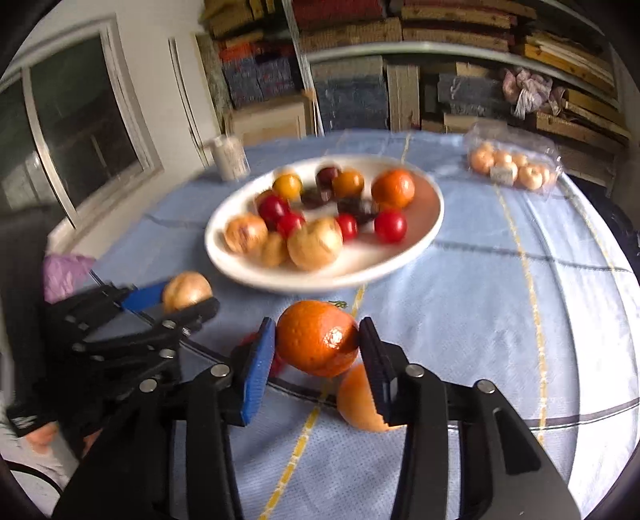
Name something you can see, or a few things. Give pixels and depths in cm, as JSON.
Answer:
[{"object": "orange mandarin", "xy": [318, 344], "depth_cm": 10.9}, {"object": "paler orange fruit", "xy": [358, 400], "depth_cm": 11.3}]

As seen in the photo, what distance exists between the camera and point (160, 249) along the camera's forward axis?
32.9 cm

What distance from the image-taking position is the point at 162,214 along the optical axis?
0.420m

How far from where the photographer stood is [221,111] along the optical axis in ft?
4.453

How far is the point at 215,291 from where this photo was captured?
0.234 meters

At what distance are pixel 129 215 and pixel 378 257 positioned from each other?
134.4 cm

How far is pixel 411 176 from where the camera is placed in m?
0.268

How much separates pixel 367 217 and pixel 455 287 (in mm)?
102

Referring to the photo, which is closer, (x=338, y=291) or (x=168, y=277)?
(x=338, y=291)

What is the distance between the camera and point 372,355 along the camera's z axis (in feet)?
0.290

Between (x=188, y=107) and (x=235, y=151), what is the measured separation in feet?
3.978

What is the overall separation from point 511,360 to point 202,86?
1.819m

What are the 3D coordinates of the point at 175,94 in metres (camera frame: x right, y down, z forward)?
(-0.850, -1.018, 1.034)

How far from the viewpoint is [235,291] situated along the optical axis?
0.750 feet

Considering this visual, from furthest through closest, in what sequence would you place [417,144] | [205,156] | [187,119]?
[205,156], [187,119], [417,144]

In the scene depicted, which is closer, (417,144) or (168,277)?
(168,277)

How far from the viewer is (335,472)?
0.339ft

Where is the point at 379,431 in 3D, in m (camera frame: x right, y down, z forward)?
(0.035, 0.091, 0.108)
